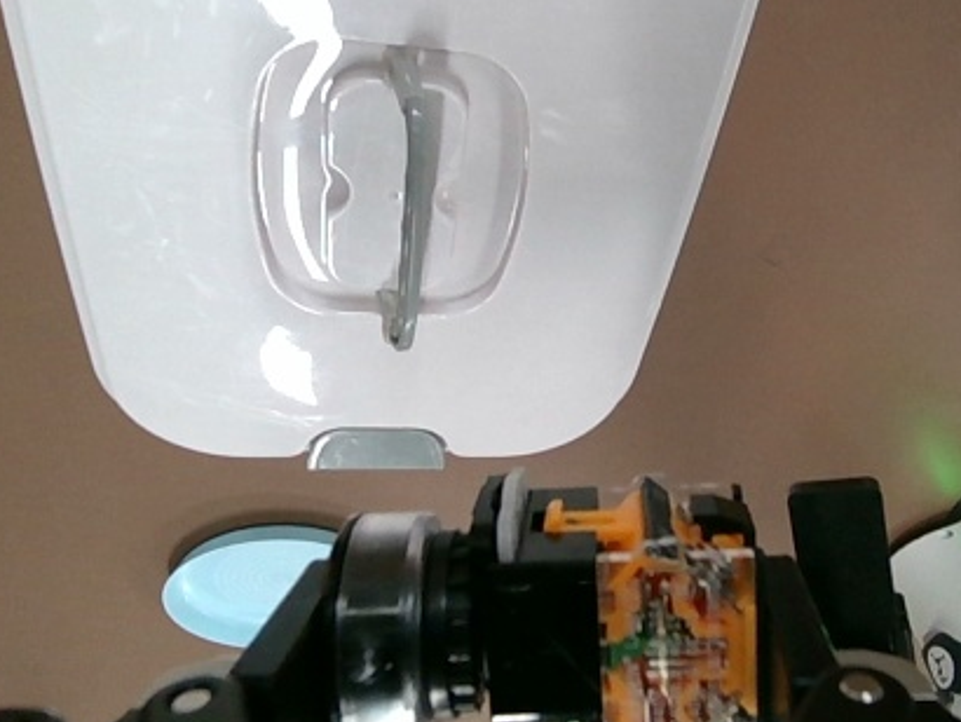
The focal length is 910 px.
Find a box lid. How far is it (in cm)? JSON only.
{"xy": [162, 48], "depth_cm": 28.5}
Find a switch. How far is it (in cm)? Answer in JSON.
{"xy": [556, 631], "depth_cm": 13.5}
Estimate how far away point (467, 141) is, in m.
0.328
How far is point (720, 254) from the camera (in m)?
0.594
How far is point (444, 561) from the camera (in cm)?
14.1
